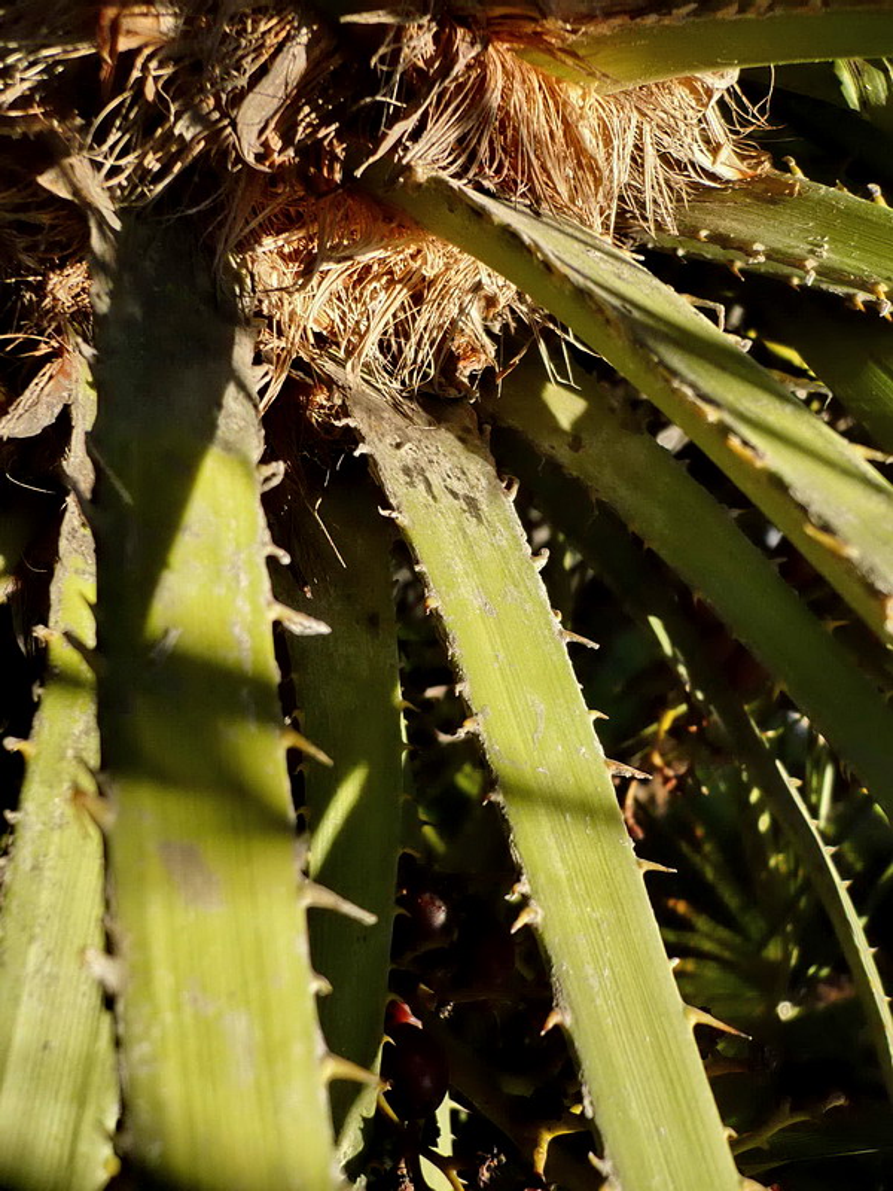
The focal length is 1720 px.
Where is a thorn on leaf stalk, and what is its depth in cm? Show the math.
Pixel: (335, 902)
Edges: (301, 888), (375, 922)
Span in pixels = √((375 − 301)² + (922 − 888)²) = 81 px
Real span ≈ 1.2 cm
Distance = focal length × real span / span in pixels = 1720 × 1.2 / 81 = 25.5 cm
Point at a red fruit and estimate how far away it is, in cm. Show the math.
Pixel: (413, 1071)
Edges: (401, 1002), (420, 1118)
Span in pixels = √((420 − 401)² + (1118 − 1002)²) = 118 px
Real span ≈ 2.5 cm
Distance = focal length × real span / span in pixels = 1720 × 2.5 / 118 = 36.4 cm
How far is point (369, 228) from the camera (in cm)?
32.9
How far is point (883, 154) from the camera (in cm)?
42.2
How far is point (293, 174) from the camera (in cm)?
32.5
